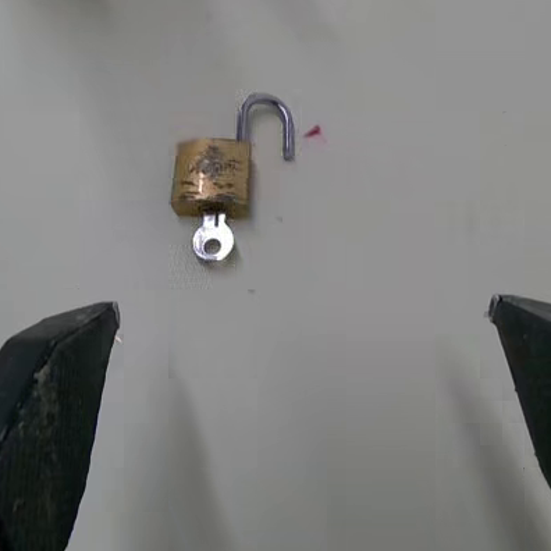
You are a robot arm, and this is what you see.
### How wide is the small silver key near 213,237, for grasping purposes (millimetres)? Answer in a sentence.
Width-wise, the small silver key near 213,237 comes in at 12 mm.

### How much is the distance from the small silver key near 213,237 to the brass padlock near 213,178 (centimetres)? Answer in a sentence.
The small silver key near 213,237 and the brass padlock near 213,178 sit about 1.7 cm from each other.

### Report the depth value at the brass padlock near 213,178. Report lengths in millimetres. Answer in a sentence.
The distance between the lens and the brass padlock near 213,178 is 164 mm.

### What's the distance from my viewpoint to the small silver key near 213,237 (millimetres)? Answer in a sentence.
The range from the camera to the small silver key near 213,237 is 165 mm.

